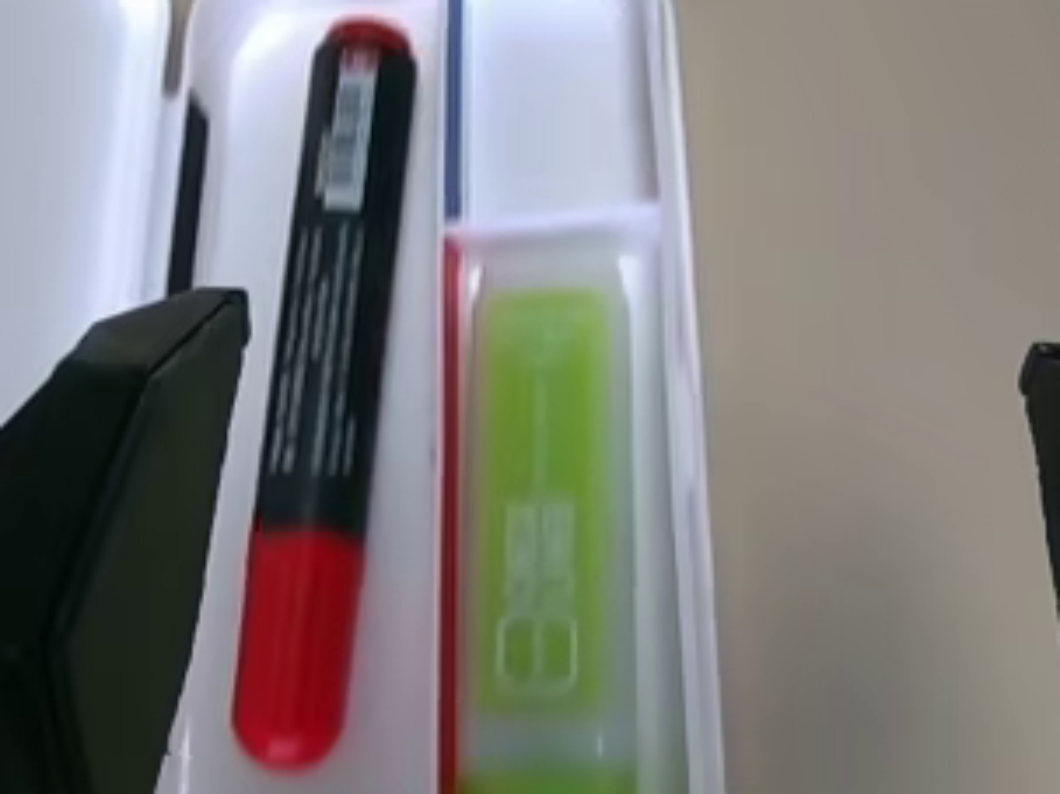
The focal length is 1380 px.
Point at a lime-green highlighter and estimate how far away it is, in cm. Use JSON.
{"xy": [547, 620], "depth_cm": 19.2}
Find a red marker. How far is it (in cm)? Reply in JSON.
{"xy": [313, 498], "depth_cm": 20.3}
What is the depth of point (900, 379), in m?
0.21
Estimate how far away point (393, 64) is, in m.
0.23
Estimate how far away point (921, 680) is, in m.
0.20
